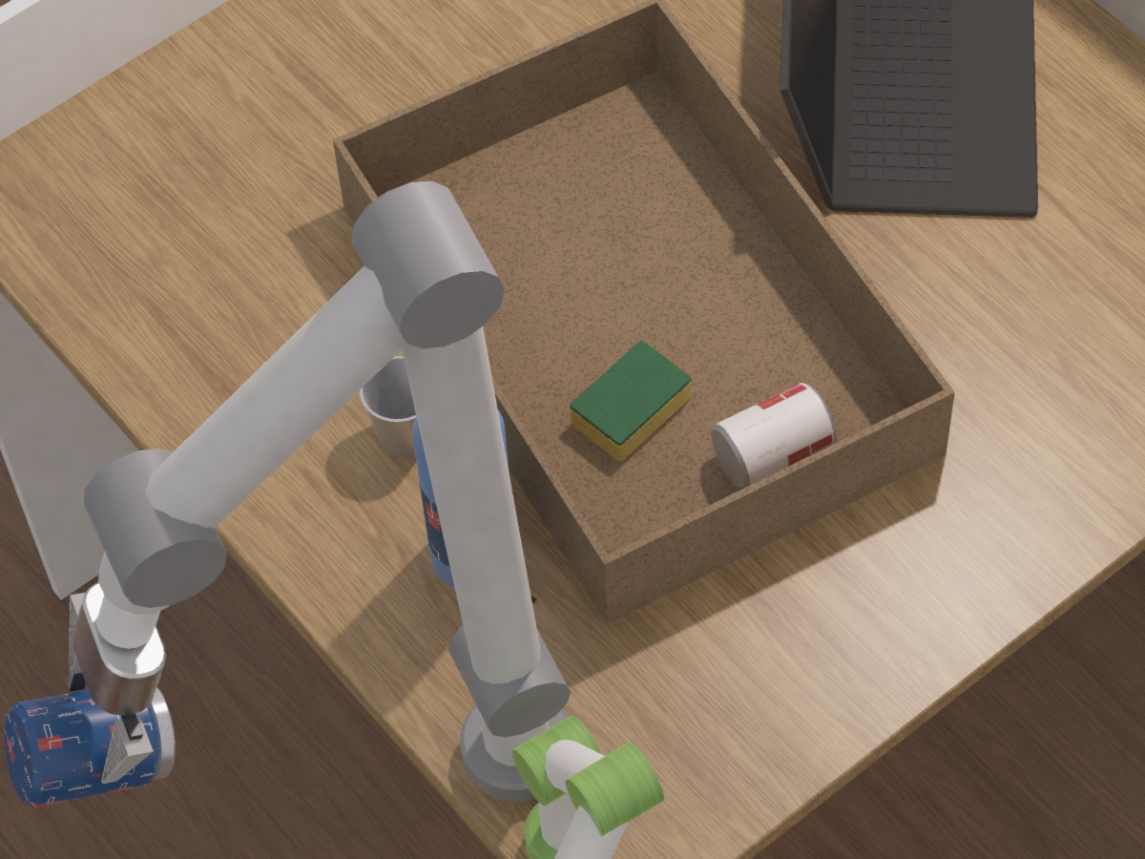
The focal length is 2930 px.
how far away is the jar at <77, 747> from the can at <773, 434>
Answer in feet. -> About 2.8 feet, straight-line.
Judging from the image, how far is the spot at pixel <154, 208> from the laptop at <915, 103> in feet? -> The distance is about 2.8 feet.
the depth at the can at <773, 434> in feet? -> I'd say 9.7 feet.
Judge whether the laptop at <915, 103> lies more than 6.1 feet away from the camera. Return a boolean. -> True
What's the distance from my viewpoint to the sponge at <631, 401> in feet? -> 10.0 feet, roughly.
